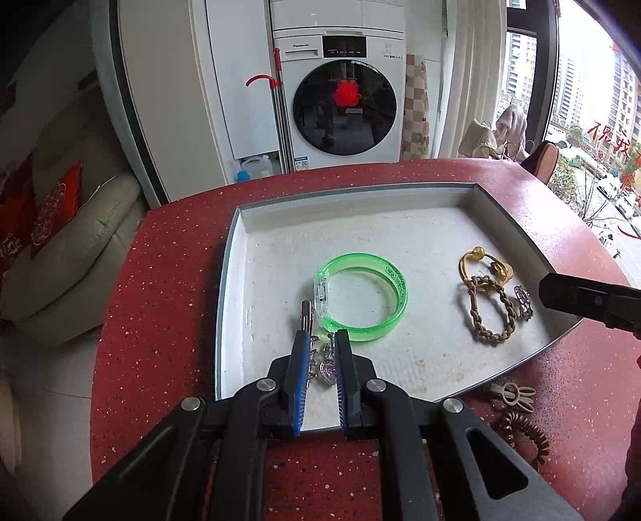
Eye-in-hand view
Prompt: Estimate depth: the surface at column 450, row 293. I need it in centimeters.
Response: 19.3

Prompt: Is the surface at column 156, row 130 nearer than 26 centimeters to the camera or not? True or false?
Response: False.

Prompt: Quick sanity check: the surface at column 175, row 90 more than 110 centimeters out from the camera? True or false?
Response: False.

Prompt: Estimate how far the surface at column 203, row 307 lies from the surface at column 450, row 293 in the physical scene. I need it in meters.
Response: 0.219

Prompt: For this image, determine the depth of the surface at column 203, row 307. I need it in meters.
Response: 0.205

